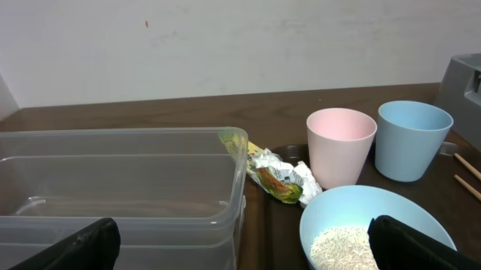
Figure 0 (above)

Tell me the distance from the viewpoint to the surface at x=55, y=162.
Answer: About 33.6 cm from the camera.
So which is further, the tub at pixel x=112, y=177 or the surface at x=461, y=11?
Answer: The surface at x=461, y=11 is further.
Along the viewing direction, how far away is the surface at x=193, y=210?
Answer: Somewhere near 32.4 cm.
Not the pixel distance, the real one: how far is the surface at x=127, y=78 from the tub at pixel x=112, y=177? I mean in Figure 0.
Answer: My estimate is 33.4 cm.
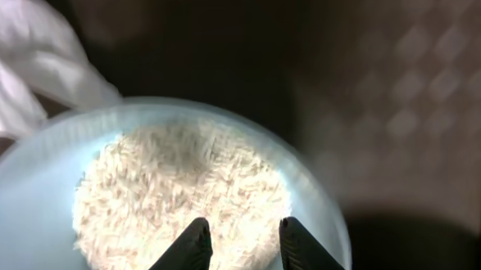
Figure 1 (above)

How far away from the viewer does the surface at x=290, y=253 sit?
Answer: It's about 7.8 cm away.
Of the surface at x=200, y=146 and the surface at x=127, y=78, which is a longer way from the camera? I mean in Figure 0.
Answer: I think the surface at x=127, y=78.
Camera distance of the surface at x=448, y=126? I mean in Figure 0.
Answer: Roughly 27.5 cm.
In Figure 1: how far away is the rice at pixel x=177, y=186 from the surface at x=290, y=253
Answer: It comes to 6.0 cm.
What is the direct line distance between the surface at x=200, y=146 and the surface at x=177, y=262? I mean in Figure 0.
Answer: My estimate is 12.4 cm.
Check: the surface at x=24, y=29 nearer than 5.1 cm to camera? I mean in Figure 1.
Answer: no
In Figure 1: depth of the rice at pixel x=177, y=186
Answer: Somewhere near 11.8 cm.
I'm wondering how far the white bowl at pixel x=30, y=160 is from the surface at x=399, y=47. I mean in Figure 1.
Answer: About 15.1 cm.
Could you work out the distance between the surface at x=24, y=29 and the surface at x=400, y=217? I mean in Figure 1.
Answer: approx 18.1 cm
